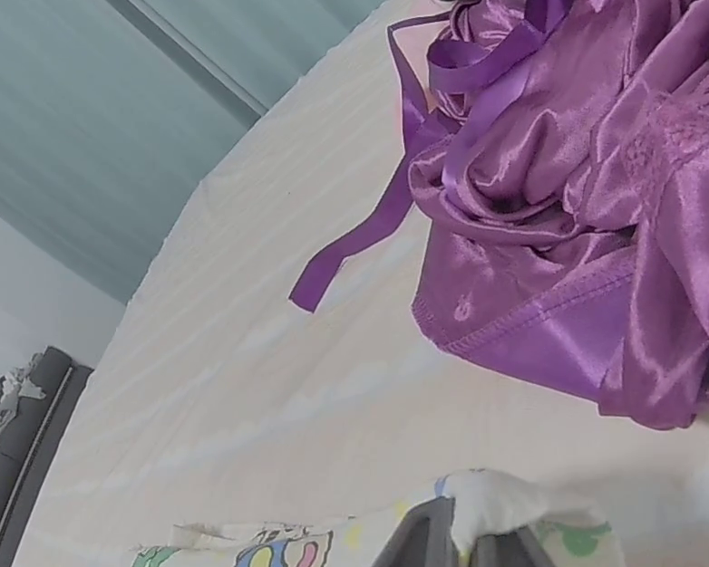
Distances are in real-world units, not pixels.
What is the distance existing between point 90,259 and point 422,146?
8.470ft

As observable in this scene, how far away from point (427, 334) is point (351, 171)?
9.78 inches

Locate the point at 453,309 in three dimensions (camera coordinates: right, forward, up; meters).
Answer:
(0.039, 0.181, -0.010)

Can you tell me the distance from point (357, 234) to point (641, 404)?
203 millimetres

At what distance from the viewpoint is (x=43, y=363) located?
223.8cm

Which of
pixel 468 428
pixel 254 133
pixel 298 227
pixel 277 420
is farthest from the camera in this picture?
pixel 254 133

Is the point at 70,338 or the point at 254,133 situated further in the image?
the point at 70,338

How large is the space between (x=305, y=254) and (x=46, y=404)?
2.44 meters

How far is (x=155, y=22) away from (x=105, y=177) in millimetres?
780

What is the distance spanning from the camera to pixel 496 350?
0.15 m

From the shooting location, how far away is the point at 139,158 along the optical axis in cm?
185.3

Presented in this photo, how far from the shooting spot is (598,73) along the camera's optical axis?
131mm

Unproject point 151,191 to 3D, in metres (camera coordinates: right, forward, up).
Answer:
(-0.880, 1.973, 0.382)

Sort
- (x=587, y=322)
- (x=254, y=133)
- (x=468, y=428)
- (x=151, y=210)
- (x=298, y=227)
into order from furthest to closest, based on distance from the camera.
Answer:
(x=151, y=210)
(x=254, y=133)
(x=298, y=227)
(x=468, y=428)
(x=587, y=322)

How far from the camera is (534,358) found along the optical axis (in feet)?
0.44

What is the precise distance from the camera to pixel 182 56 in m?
1.51

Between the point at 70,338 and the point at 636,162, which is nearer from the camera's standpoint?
the point at 636,162

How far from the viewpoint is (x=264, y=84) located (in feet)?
5.08

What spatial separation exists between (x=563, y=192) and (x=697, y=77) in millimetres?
58

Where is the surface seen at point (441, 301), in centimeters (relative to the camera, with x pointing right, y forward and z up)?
(3.5, 19.1, -0.7)

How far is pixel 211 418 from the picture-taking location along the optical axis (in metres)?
0.33

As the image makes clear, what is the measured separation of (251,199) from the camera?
26.95 inches
